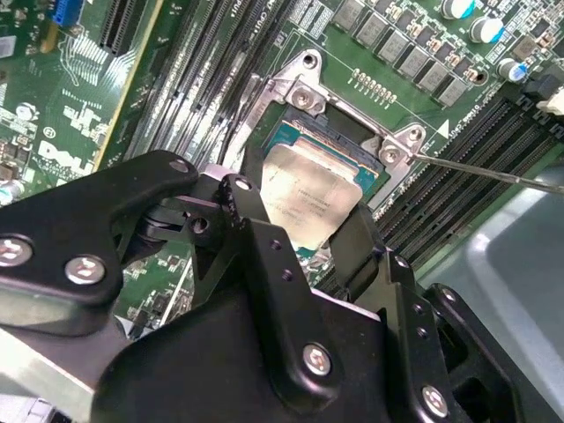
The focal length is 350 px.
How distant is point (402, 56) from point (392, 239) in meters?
0.090

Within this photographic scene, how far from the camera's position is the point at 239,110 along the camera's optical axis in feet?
0.489

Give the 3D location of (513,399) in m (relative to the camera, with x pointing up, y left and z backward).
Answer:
(-0.047, -0.057, -0.084)

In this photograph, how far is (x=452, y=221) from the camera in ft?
0.576

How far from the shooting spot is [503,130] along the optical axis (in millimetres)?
148

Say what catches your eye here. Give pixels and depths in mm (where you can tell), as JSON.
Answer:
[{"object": "thin wire lever", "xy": [493, 172]}, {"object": "cpu", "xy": [309, 198], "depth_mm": 148}]

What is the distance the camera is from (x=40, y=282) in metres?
0.056

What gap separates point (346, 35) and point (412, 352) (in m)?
0.114

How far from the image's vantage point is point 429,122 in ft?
0.495

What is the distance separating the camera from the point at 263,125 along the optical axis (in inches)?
6.00

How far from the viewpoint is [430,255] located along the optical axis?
187 millimetres

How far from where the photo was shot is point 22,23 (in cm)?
11.0

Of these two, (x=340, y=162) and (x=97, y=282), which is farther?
(x=340, y=162)

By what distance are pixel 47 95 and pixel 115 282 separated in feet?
0.414

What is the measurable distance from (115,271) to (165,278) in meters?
0.145

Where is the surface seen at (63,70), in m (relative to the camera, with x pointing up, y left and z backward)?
(0.057, 0.090, -0.143)

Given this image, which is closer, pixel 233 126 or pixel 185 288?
pixel 233 126

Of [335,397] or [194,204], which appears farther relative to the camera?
[194,204]
